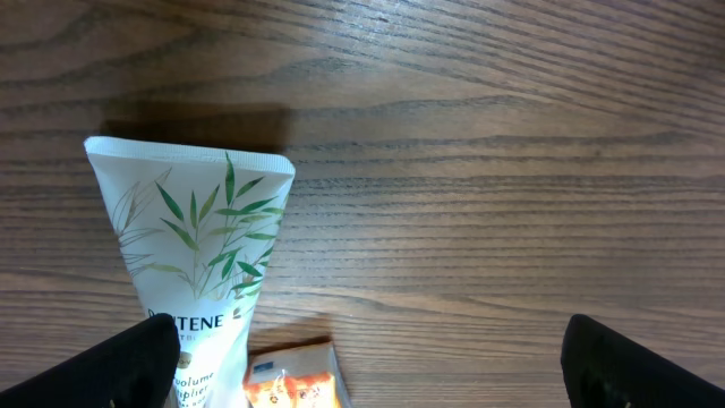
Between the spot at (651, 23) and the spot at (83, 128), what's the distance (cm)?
24.2 cm
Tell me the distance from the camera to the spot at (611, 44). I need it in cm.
16.0 cm
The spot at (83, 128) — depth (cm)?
14.5 cm
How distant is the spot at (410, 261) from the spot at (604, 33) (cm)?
13.9 cm
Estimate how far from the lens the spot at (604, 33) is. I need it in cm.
15.8 cm
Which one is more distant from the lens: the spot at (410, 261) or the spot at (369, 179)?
the spot at (410, 261)
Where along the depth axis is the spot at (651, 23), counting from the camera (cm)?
15.9 cm
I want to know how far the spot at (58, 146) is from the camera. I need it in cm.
14.7 cm
